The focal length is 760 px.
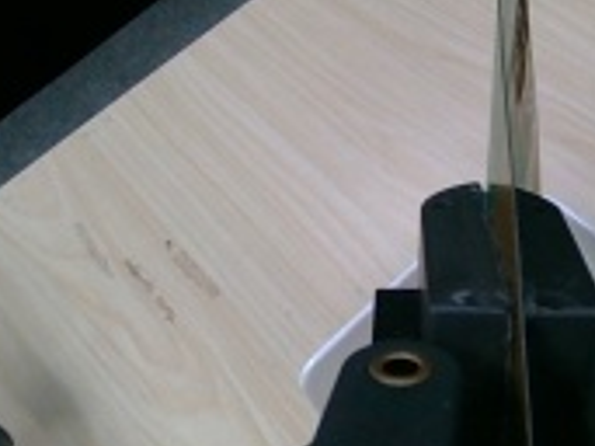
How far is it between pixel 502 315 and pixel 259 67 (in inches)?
16.97

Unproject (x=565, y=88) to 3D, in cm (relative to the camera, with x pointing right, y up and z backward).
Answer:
(15.6, 7.8, -42.2)

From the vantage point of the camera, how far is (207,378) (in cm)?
40.0

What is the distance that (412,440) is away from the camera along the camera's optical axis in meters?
0.06

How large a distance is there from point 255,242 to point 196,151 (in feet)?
0.26

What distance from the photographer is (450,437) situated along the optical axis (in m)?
0.06

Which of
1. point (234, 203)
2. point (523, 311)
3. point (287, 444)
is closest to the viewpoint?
point (523, 311)

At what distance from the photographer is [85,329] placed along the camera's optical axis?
1.427 feet

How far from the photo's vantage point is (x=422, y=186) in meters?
0.42

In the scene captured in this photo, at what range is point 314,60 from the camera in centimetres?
48.1

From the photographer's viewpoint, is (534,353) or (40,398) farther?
(40,398)

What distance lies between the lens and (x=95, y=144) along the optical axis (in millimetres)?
496

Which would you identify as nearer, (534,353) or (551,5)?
(534,353)

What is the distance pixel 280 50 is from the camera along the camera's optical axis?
49.3cm

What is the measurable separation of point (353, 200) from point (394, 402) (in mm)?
362

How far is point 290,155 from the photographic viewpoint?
1.482 ft

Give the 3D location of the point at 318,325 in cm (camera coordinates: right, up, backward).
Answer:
(1.2, -5.3, -39.5)

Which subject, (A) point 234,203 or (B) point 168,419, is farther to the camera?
(A) point 234,203

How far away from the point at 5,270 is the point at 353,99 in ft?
0.74

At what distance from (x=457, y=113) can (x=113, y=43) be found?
107.2 cm

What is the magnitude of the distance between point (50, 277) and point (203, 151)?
11.2 cm

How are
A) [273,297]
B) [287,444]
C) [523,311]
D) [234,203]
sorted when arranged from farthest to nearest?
[234,203], [273,297], [287,444], [523,311]

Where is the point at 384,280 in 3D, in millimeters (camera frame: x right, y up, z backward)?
(46, -30, -396)
